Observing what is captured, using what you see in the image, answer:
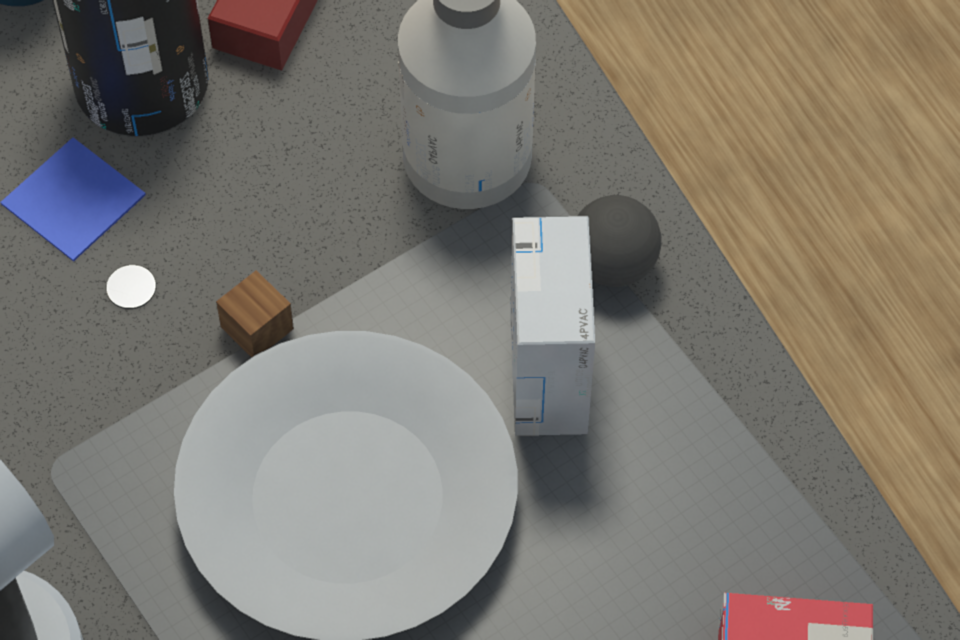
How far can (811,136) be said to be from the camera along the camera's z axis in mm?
2260

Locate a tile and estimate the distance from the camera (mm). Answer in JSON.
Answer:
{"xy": [73, 199], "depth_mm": 1239}

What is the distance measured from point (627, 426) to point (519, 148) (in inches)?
5.57

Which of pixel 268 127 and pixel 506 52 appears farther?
pixel 268 127

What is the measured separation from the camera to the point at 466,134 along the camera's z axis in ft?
3.876

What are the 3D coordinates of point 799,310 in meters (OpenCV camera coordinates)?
(0.268, -0.008, 2.175)

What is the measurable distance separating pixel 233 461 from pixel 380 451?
0.066m

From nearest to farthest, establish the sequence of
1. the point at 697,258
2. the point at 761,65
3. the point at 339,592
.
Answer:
the point at 339,592 < the point at 697,258 < the point at 761,65

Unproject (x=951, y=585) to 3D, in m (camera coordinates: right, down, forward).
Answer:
(0.374, 0.211, 2.053)

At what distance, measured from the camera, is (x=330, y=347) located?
118.1 centimetres

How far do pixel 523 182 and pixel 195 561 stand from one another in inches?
10.02

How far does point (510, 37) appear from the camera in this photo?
1153mm

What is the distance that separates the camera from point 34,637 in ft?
3.545

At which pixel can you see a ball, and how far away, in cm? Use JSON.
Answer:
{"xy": [621, 240], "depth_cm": 118.3}

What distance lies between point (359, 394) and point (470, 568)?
0.342ft

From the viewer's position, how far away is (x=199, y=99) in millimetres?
1259

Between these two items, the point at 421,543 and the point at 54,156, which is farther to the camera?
the point at 54,156

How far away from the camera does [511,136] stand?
47.12 inches

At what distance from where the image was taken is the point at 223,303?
3.886 ft
